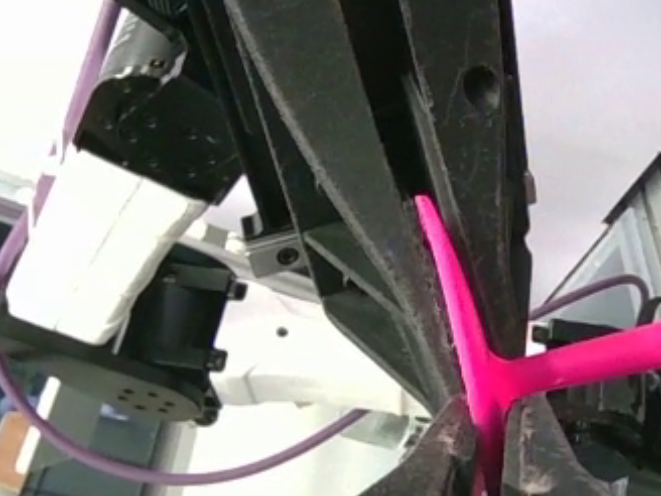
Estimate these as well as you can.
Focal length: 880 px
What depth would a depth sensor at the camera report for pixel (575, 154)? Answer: About 766 millimeters.
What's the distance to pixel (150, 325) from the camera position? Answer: About 527 millimeters.
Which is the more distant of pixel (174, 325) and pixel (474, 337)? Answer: Pixel (174, 325).
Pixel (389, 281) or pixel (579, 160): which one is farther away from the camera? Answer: Pixel (579, 160).
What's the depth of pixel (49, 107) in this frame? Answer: About 789 millimeters.
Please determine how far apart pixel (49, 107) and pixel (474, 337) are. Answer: About 691 millimeters.
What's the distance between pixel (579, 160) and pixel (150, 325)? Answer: About 421 millimeters.
